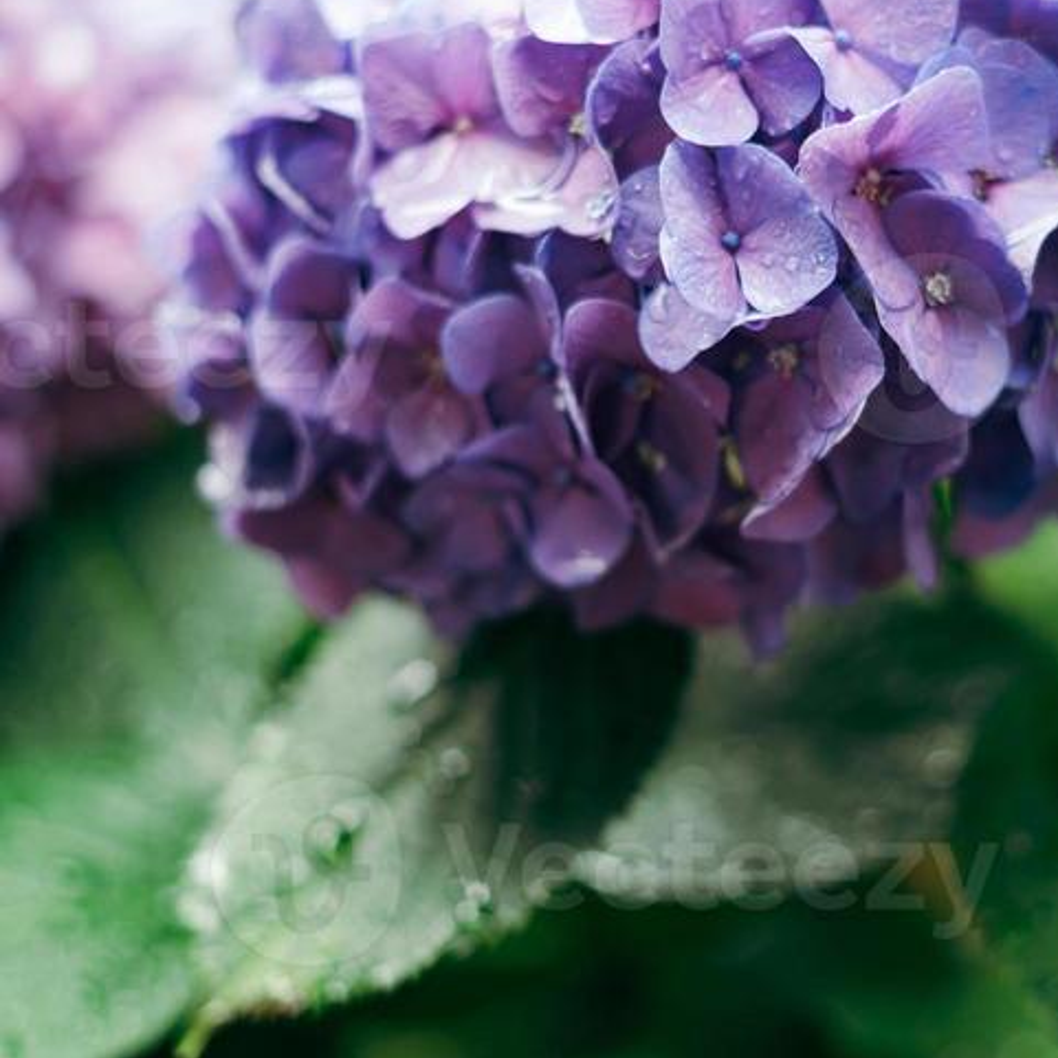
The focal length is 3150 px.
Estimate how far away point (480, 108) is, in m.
0.398
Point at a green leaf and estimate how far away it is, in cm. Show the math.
Pixel: (416, 801)
Endpoints: (201, 955), (676, 630)
Apparent span = sqrt((676 - 201)**2 + (955 - 630)**2) = 576 px
True span ~ 7.8 cm
Distance from the camera = focal length * true span / apparent span = 3150 * 7.8 / 576 = 42.7 cm
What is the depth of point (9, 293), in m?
0.508
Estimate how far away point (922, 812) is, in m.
0.456
